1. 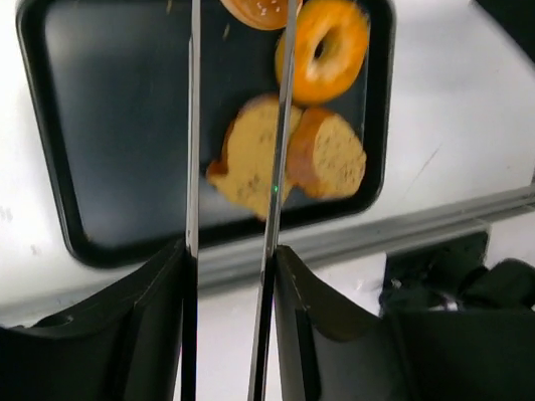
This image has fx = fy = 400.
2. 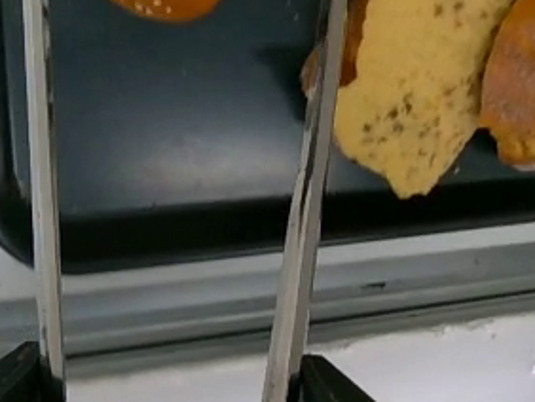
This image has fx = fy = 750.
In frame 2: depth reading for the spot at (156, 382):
35.3 centimeters.
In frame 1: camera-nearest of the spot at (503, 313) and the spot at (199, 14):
The spot at (503, 313).
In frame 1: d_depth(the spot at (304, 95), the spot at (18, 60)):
8.5 centimeters.
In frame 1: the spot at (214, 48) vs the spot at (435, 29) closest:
The spot at (214, 48).
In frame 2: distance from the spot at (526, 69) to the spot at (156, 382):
21.6 centimeters.
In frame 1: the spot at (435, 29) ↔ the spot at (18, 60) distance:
42.5 centimeters.
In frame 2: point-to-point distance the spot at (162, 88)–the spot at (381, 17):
9.2 centimeters.
